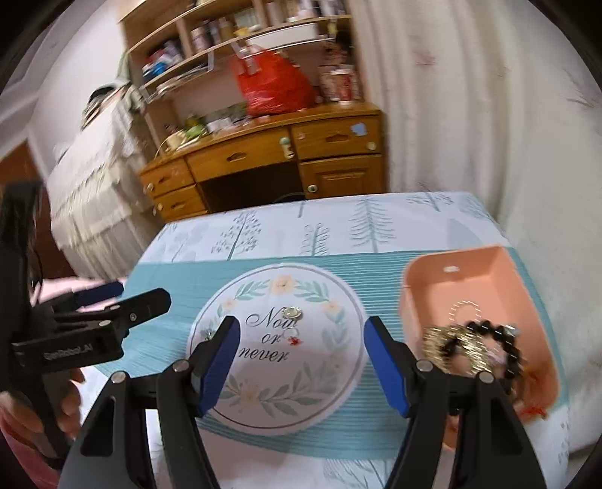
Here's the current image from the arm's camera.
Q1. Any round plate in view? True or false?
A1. true

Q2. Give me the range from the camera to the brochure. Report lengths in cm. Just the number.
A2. brochure not visible

